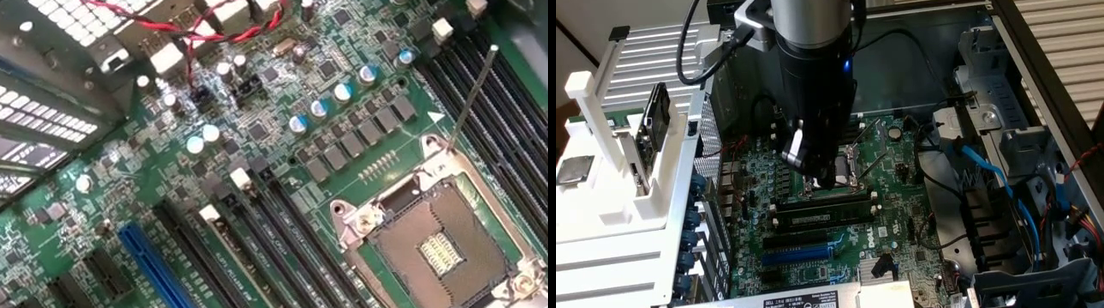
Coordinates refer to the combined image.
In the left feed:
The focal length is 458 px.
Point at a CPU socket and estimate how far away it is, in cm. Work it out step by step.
Position in the image: (446, 250)
Opposite edges: (378, 301), (505, 210)
Apparent span = √((505 - 378)² + (301 - 210)²) = 156 px
Actual span ≈ 7.8 cm
Distance from the camera = focal length · actual span / apparent span = 458 · 7.8 / 156 = 22.9 cm
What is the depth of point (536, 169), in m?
0.227
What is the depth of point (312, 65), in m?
0.226
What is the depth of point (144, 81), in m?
0.212
